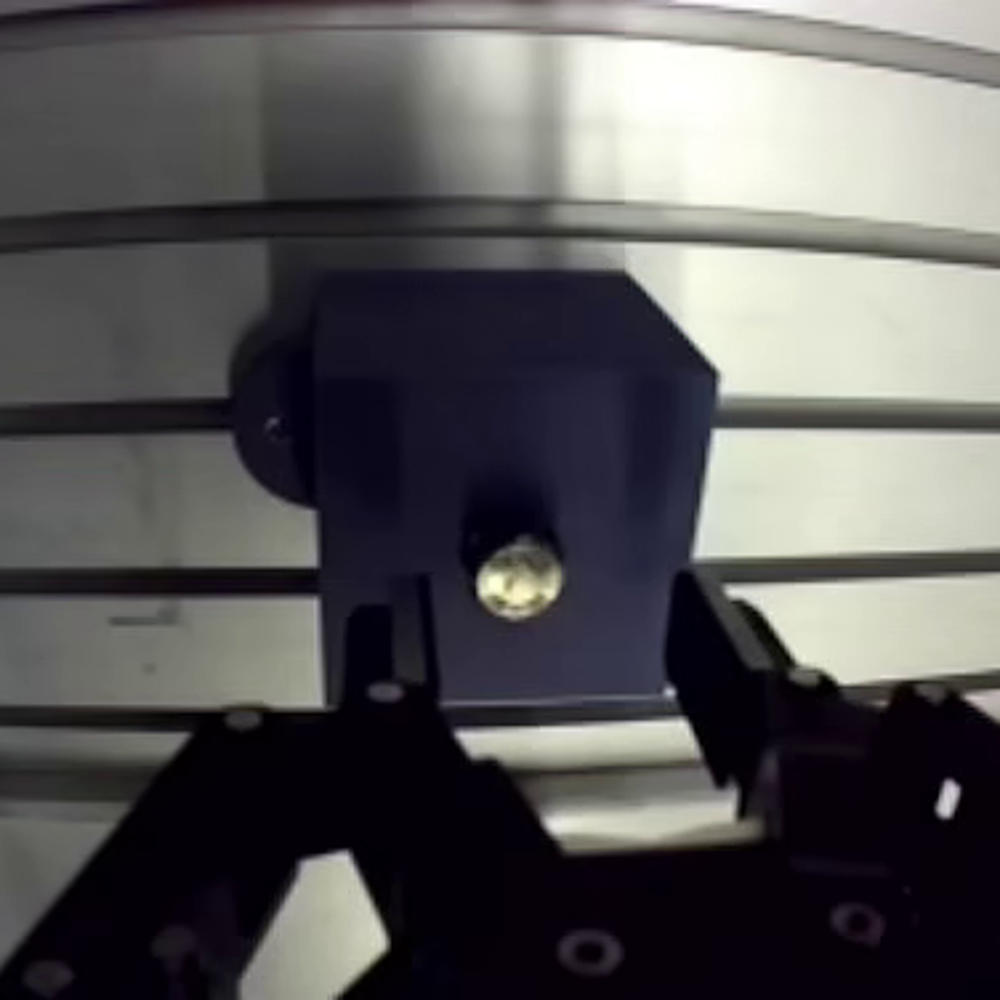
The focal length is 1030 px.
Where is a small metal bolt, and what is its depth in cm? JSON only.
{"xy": [519, 578], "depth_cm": 19.0}
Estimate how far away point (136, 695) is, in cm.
29.8
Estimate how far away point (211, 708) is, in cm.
30.2
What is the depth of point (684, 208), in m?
0.238
